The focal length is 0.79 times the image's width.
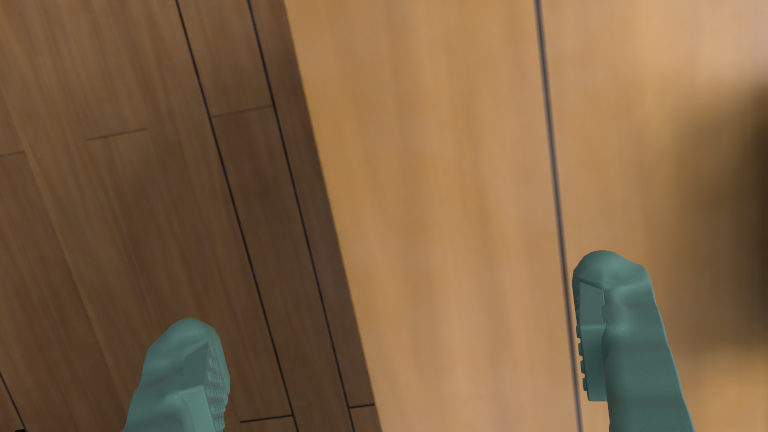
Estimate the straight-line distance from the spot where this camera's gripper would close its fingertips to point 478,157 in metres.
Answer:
0.139

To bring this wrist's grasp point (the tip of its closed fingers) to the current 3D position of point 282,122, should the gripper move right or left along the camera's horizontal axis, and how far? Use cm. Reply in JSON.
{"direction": "left", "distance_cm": 21.6}

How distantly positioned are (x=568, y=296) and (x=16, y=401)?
1.661 metres

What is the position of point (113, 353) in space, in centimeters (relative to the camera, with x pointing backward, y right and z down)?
(-148.6, -65.8, 33.5)

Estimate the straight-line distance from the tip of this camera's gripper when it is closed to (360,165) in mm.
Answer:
135

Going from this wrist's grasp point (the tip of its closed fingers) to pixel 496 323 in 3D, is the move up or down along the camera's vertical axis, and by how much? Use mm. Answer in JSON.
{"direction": "down", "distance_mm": 26}

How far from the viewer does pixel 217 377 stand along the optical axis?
6.12 inches

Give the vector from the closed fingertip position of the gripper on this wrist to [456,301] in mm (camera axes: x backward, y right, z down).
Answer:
(-145, 34, 14)

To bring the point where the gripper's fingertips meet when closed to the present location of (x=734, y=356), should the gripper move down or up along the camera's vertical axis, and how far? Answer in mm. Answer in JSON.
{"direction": "down", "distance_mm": 43}

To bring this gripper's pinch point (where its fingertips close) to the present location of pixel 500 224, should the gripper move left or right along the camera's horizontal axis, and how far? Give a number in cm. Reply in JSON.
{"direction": "right", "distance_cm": 5.4}

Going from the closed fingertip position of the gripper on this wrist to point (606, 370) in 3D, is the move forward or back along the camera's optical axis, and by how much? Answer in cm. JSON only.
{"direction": "back", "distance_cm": 5.6}

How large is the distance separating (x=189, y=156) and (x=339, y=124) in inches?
43.35

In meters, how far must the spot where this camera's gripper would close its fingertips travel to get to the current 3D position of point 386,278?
0.142

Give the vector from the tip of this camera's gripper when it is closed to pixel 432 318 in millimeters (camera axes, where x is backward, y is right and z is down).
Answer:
(-149, 22, 23)

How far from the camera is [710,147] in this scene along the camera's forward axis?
28.3 cm

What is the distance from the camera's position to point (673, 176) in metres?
0.289

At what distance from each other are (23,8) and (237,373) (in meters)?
0.919

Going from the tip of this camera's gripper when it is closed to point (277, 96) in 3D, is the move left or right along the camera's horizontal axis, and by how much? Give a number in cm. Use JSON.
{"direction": "left", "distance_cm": 22.3}

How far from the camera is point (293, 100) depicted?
4.137 feet

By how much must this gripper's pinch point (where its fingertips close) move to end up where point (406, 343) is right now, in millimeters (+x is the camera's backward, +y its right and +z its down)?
(-154, 9, 37)
